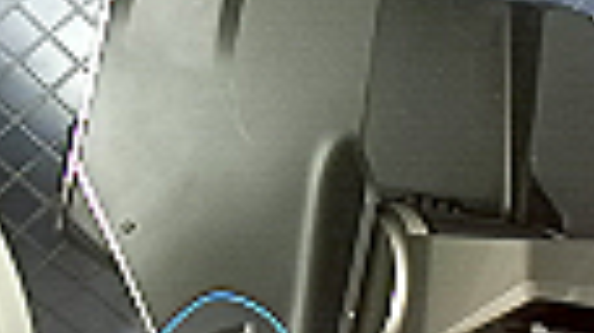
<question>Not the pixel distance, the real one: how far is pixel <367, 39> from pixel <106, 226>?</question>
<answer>Close to 27.1 centimetres.</answer>
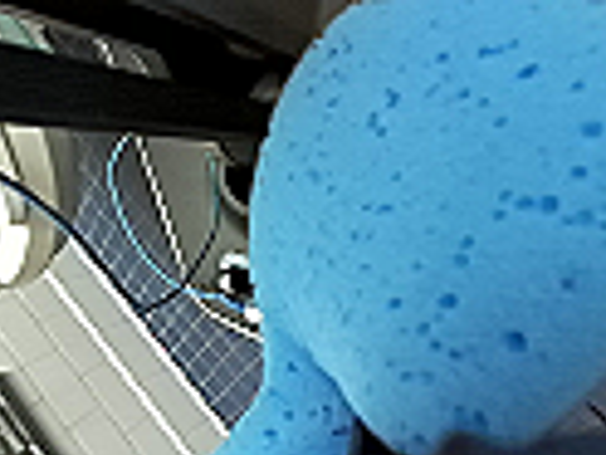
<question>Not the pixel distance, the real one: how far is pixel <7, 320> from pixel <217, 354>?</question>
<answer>Close to 44.4 centimetres.</answer>
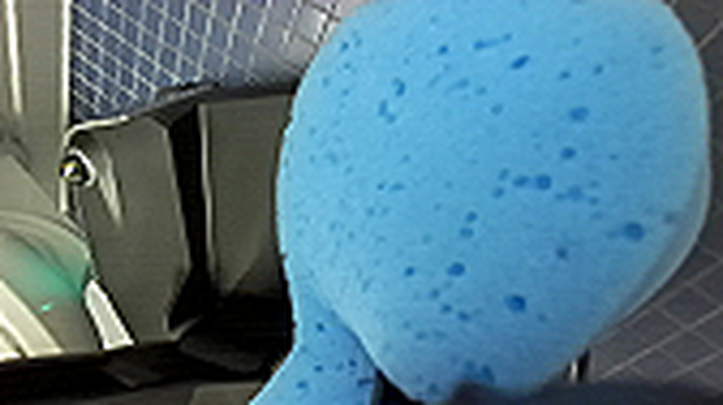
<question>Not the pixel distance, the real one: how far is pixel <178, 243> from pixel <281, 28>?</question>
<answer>Close to 37.9 centimetres.</answer>
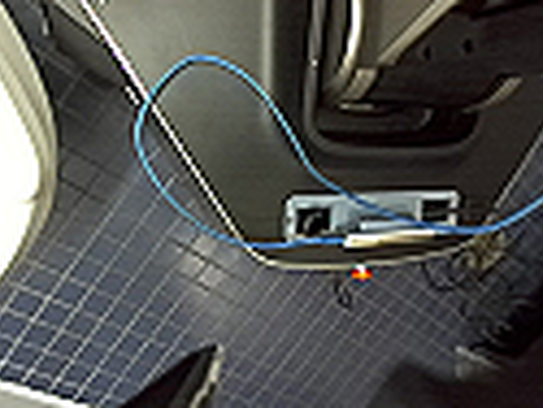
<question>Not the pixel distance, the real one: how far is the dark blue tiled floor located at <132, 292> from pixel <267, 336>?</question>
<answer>Close to 31.2 centimetres.</answer>
